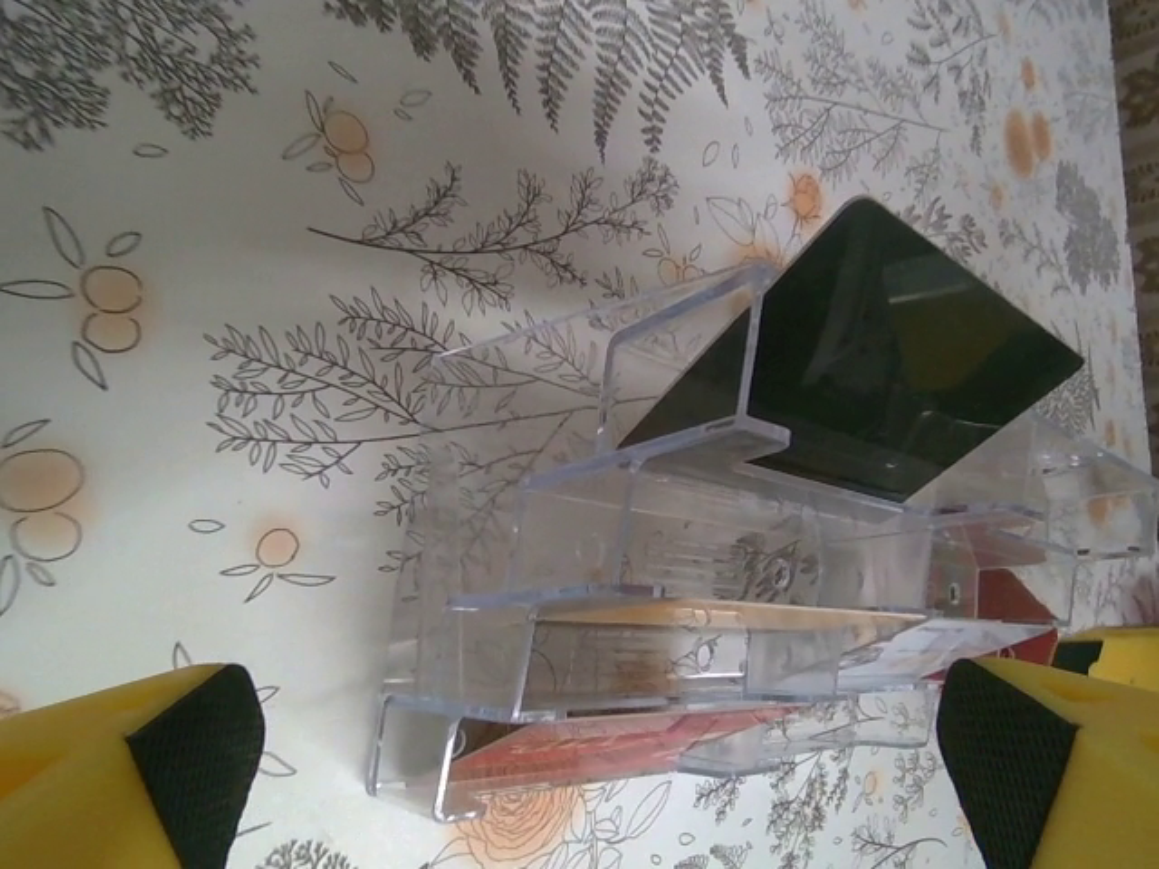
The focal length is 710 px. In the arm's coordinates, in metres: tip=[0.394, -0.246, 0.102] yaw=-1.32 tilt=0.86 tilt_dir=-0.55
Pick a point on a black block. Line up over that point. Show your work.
Black block: pixel (888, 343)
Spot straight below the gripper: (361, 623)
Error right in the image: about 0.045 m
Error up in the image: about 0.050 m
Image right, in the arm's axes = (cos(yaw), sin(yaw)) = (cos(-1.32), sin(-1.32)) = (0.248, -0.969)
Image up, in the arm's axes = (-sin(yaw), cos(yaw)) = (0.969, 0.248)
Move = error right * image right + error up * image up = 0.045 * (0.248, -0.969) + 0.050 * (0.969, 0.248) = (0.060, -0.031) m
Target = tip + move = (0.394, -0.246) + (0.060, -0.031) = (0.454, -0.277) m
Distance to move = sqrt(0.060^2 + (-0.031)^2) = 0.068 m
Lined up before the move (within 0.02 m)? 0.068 >= 0.02, so no
